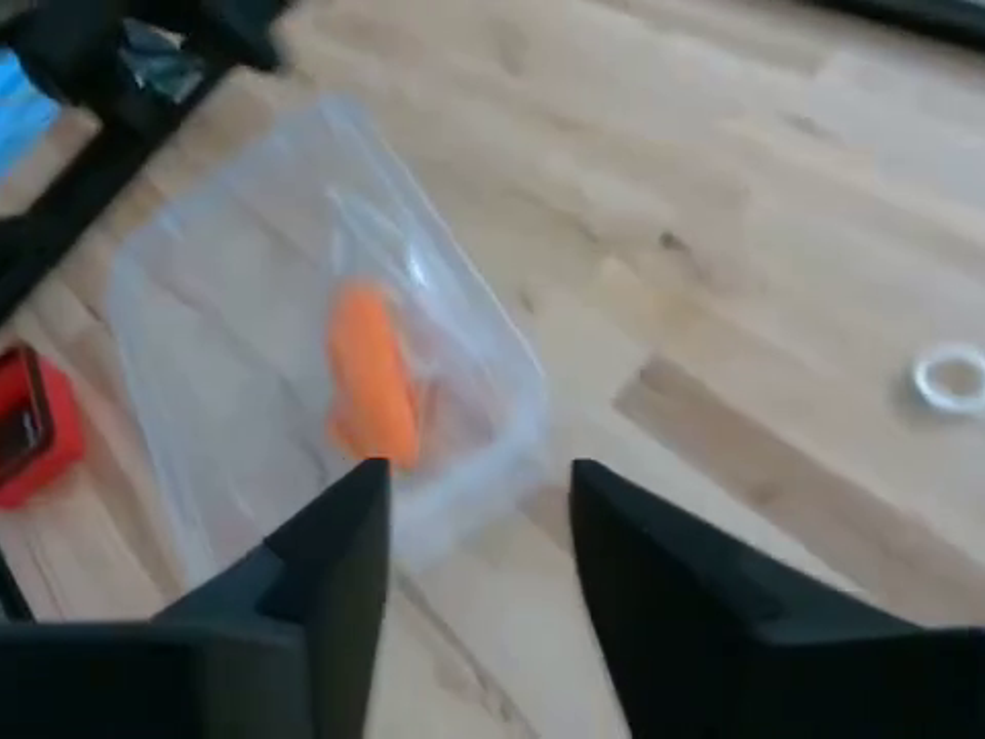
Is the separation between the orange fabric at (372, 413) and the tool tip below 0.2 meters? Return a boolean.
false

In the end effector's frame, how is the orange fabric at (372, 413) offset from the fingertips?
0.042 meters to the left, 0.116 meters down, 0.288 meters forward

